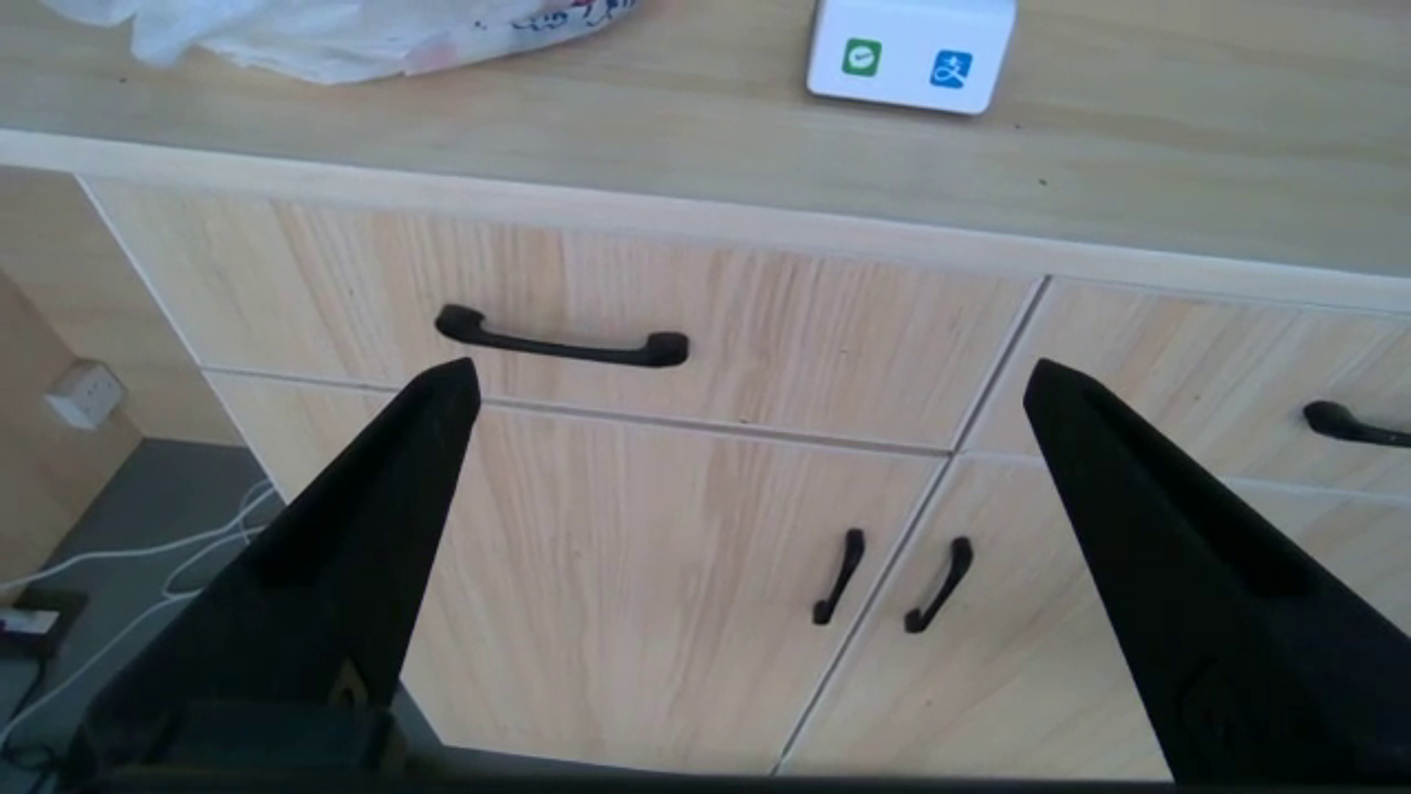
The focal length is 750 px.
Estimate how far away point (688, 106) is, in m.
0.371
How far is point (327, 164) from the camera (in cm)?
31.8
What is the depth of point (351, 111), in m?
0.350
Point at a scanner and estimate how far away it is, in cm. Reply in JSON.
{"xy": [911, 49], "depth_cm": 36.3}
